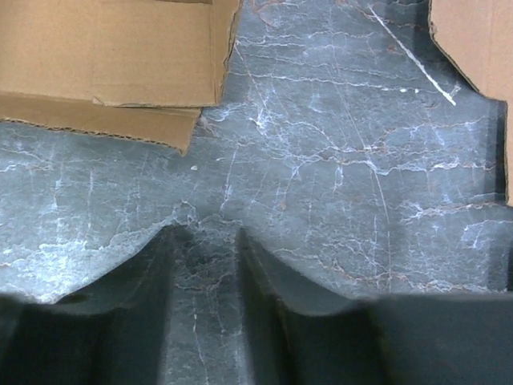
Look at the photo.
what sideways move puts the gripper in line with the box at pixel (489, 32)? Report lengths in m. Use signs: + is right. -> +0.150
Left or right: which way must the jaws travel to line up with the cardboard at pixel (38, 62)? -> left
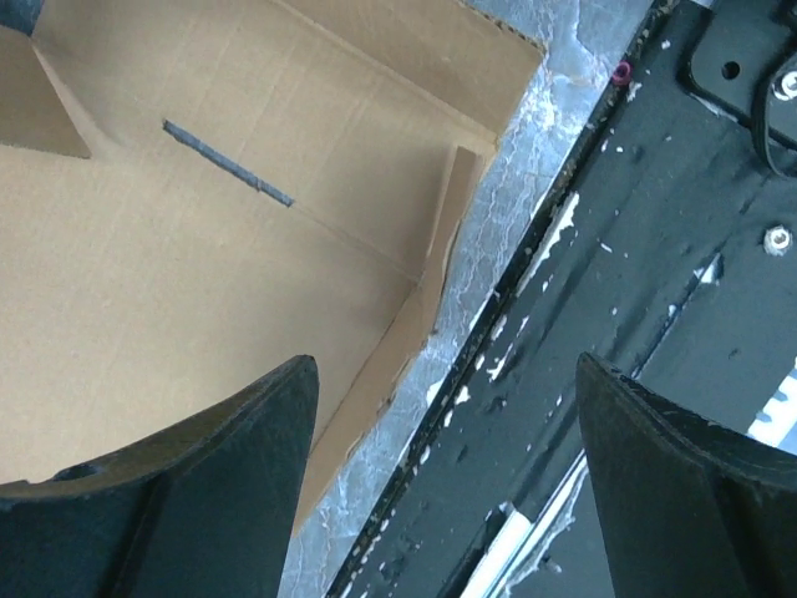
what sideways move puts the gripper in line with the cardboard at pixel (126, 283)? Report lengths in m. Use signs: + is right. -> -0.137
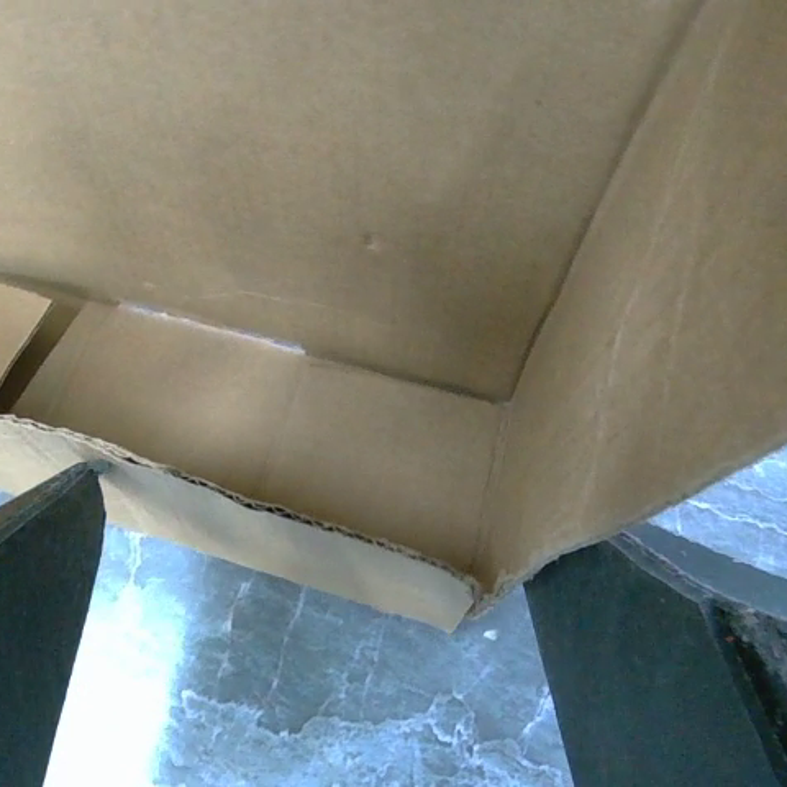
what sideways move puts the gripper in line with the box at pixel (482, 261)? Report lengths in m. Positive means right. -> +0.034
